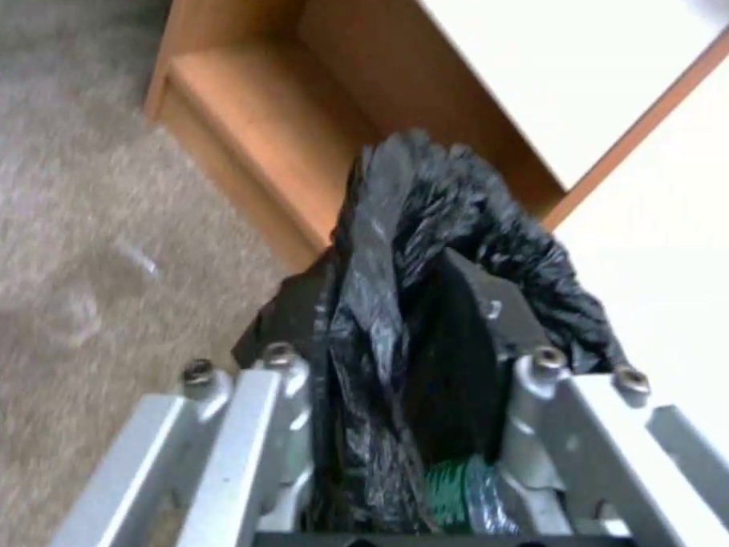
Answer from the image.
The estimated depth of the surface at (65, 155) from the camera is 373 mm.
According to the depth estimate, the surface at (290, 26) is 635 mm from the camera.
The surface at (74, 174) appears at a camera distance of 370 mm.
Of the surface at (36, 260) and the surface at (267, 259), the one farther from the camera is the surface at (267, 259).
